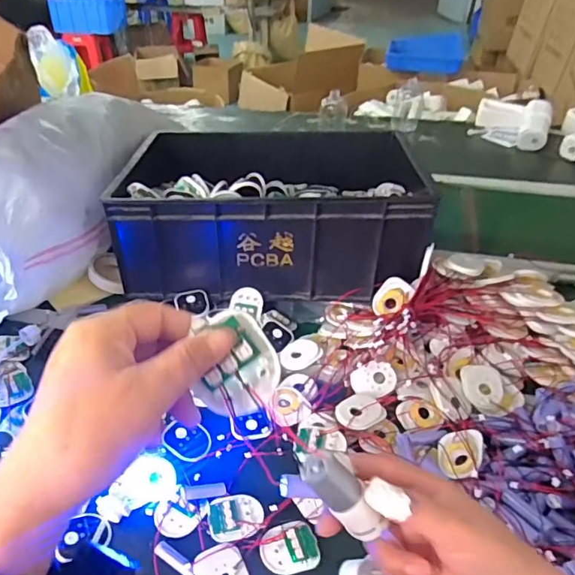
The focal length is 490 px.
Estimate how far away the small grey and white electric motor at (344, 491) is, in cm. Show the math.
Edge pixels: (311, 453), (381, 536)
Real span ≈ 6.5 cm
Apparent span = √((381 - 311)² + (536 - 453)²) = 109 px
Distance from the camera = focal length × real span / apparent span = 490 × 6.5 / 109 = 29.2 cm
